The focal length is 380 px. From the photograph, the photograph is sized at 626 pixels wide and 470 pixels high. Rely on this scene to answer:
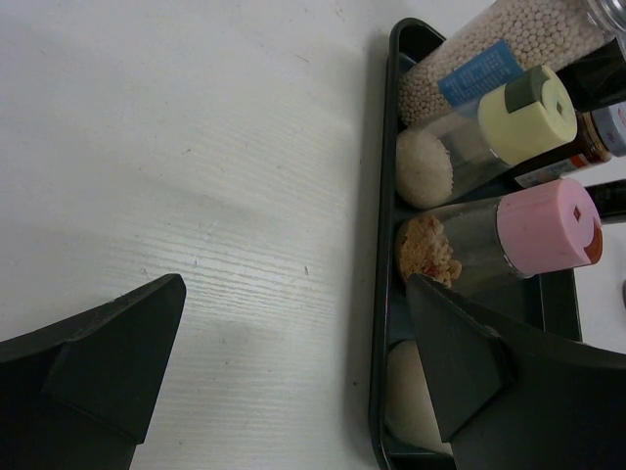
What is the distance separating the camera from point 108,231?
174 mm

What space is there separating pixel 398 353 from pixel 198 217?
14.5 cm

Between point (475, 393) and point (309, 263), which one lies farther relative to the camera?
point (309, 263)

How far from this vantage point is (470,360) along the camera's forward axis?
91mm

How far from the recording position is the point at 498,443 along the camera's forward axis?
0.078m

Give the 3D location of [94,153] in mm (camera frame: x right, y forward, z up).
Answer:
(-100, 179, 41)

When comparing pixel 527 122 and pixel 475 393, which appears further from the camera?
pixel 527 122

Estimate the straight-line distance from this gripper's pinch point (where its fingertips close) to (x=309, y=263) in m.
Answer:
0.081

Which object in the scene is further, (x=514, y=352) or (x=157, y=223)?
(x=157, y=223)

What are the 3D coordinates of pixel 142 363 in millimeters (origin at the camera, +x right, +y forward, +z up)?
(-50, 116, -38)

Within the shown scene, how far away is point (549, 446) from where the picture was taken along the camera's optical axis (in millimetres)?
64

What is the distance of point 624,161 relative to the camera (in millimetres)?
582

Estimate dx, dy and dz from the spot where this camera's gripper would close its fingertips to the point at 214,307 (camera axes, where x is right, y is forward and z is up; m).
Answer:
(-0.041, 0.044, -0.017)

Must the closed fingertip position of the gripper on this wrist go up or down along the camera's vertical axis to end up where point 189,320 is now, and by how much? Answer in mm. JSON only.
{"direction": "down", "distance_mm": 22}

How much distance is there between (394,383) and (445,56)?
223 millimetres

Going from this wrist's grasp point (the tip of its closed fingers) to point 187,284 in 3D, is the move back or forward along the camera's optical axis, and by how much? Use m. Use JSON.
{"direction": "forward", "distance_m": 0.039}

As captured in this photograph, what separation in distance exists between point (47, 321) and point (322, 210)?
156 millimetres

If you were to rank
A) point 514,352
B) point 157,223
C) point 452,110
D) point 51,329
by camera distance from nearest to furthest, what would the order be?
point 514,352
point 51,329
point 157,223
point 452,110

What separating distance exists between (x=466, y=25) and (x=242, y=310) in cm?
24.0

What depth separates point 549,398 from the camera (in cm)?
6.1

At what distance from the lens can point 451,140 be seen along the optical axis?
24.2cm

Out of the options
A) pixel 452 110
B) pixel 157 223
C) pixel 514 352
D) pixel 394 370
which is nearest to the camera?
pixel 514 352

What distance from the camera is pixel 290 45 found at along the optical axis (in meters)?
0.261

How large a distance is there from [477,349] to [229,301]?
13.7 cm

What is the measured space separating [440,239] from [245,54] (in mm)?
169

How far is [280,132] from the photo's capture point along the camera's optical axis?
240mm

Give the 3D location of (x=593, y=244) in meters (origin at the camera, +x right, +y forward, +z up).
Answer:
(0.150, 0.196, -0.002)
